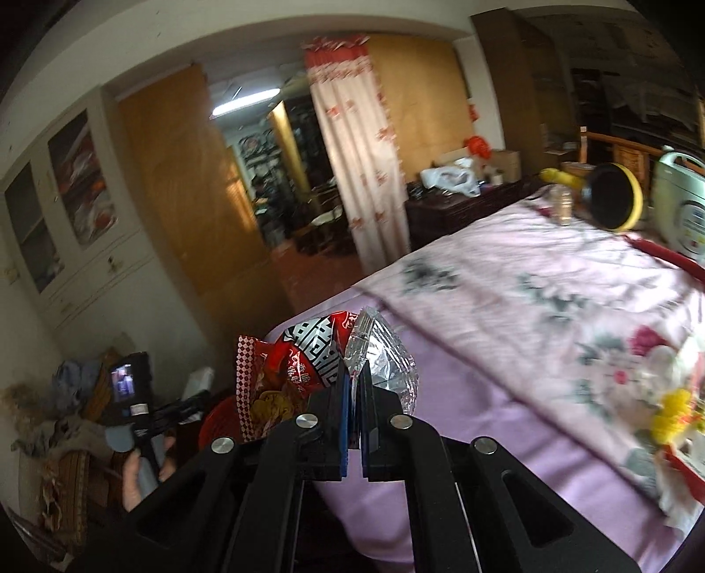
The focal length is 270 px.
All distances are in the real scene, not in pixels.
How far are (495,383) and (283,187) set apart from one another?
159.55 inches

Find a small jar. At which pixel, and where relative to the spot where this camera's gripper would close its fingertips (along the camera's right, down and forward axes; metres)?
(562, 205), offset (0.438, -0.236, 0.293)

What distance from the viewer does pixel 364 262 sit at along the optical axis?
201.3 cm

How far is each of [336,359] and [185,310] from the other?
129.4 cm

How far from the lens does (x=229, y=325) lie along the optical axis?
65.04 inches

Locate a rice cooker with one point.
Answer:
(681,212)

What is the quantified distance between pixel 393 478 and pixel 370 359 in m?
0.067

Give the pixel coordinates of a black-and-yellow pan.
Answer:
[615,201]

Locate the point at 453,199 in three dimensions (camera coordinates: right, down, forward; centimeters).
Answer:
(68.6, -70.0, 169.8)

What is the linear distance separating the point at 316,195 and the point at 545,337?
3.410m

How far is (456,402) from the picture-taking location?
231mm

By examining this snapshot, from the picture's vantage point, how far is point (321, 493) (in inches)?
7.31

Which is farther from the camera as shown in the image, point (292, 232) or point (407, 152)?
point (292, 232)

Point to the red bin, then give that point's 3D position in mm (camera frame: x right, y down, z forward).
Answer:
(216, 419), at (-319, 276, 525)

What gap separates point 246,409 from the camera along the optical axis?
0.146m

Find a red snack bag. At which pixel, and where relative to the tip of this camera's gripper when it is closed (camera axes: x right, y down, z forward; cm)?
[304, 366], offset (-2.7, -0.2, 0.7)

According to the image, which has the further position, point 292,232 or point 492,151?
point 292,232

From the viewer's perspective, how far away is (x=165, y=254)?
1.099 m

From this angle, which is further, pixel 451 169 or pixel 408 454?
pixel 451 169

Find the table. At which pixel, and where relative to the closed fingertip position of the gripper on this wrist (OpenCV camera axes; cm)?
(507, 397), offset (14.3, 5.5, 8.5)

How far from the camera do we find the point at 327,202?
10.593 ft

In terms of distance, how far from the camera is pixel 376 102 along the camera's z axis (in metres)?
1.498

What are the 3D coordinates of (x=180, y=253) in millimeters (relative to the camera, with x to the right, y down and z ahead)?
(-1024, -274, 1347)
